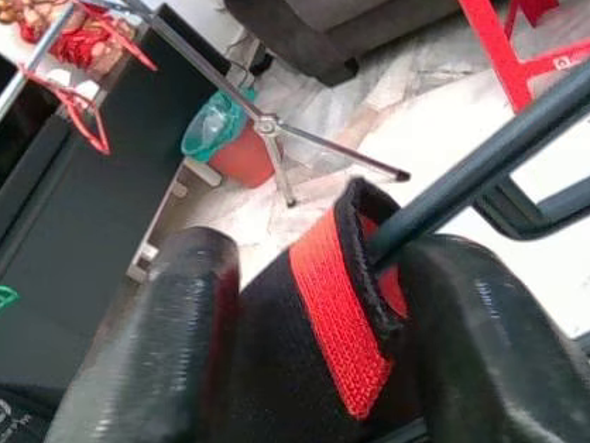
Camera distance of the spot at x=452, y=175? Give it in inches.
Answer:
Its depth is about 3.6 in.
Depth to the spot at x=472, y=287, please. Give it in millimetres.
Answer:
About 75 mm.
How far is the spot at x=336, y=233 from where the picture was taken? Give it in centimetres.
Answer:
It's about 9.8 cm away.
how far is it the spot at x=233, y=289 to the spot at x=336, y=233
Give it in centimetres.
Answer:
Best guess: 2.1 cm.
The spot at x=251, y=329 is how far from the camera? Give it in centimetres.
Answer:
Roughly 10.5 cm from the viewpoint.
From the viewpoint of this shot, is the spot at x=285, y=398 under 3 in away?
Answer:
nope
